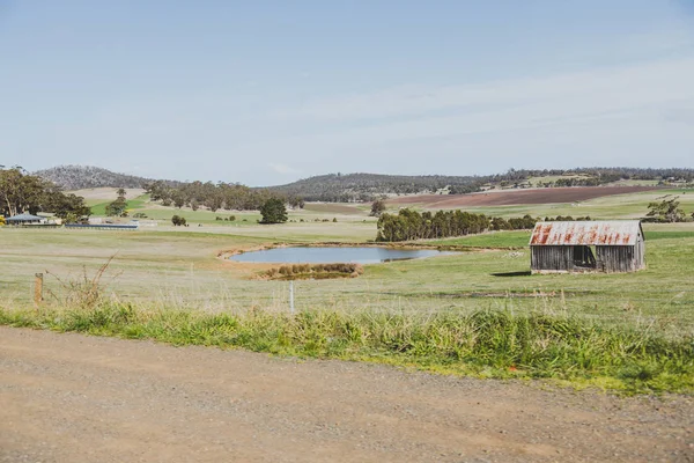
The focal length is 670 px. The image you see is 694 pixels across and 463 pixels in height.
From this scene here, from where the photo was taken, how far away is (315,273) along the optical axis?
58969 millimetres

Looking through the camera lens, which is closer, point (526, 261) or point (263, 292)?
point (263, 292)

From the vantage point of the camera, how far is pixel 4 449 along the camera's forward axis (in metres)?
7.72

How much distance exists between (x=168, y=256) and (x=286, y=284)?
30.9 meters

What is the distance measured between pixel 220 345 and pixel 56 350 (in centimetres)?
316

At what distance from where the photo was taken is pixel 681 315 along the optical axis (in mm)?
20000

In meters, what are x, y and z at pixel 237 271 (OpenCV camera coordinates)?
(-9.45, 3.45, 58.19)

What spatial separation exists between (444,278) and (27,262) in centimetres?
3137

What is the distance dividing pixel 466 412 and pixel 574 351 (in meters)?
3.33

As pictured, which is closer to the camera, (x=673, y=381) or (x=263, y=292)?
(x=673, y=381)

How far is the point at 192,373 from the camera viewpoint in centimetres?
1116

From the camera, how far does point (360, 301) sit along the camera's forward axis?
27.3 meters

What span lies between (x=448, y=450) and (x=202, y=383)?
14.9 feet

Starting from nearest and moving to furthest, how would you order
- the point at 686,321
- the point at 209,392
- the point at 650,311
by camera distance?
the point at 209,392
the point at 686,321
the point at 650,311

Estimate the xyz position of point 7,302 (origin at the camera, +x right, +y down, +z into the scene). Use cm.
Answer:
(-919, 193, 1822)

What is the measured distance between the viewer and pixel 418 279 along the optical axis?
46.6 m

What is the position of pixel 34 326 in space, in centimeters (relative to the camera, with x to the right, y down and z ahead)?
(-732, 223, 1575)

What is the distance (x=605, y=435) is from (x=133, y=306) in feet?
38.4

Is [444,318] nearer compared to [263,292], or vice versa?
[444,318]

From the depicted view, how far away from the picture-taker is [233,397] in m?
9.71

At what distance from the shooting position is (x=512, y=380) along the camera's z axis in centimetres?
1021

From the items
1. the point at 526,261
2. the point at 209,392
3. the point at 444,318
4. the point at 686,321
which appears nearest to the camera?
the point at 209,392

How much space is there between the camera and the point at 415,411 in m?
8.86
